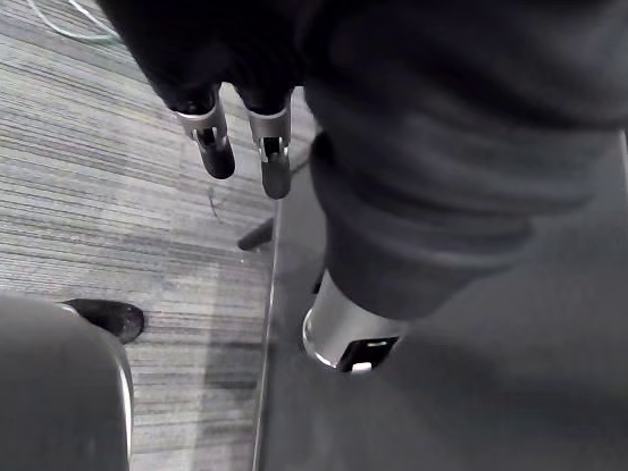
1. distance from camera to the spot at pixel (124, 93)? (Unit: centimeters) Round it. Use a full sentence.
The estimated depth of the spot at pixel (124, 93) from the camera is 59 cm.
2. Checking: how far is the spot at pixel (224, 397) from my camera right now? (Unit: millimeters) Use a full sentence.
The spot at pixel (224, 397) appears at a camera distance of 589 mm.
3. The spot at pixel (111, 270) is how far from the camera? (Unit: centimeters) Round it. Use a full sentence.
The distance between the lens and the spot at pixel (111, 270) is 54 cm.
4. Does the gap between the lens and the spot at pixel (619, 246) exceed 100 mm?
Yes
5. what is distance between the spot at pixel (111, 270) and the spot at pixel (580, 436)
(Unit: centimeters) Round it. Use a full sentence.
The straight-line distance between the spot at pixel (111, 270) and the spot at pixel (580, 436) is 58 cm.
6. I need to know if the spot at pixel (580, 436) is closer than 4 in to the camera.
No
